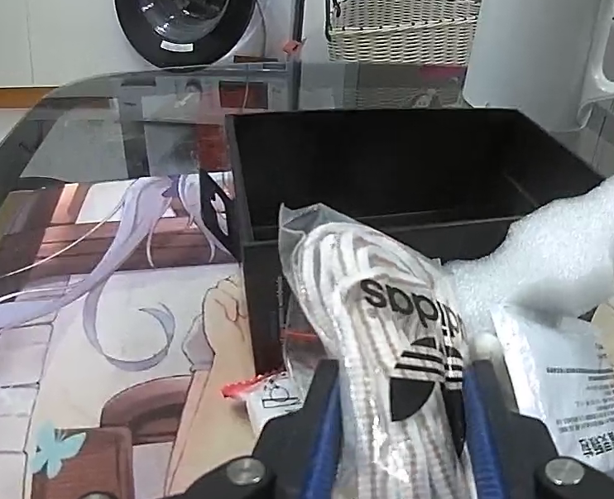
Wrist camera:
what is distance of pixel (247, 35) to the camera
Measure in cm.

That's 130.0 centimeters.

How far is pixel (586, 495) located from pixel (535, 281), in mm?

I'd say 107 millimeters.

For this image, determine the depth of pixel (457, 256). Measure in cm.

It's roughly 18.7 centimeters from the lens.

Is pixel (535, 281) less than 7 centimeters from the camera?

No

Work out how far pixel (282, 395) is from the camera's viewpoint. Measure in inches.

About 7.1 inches.

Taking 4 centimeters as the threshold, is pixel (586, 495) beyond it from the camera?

Yes

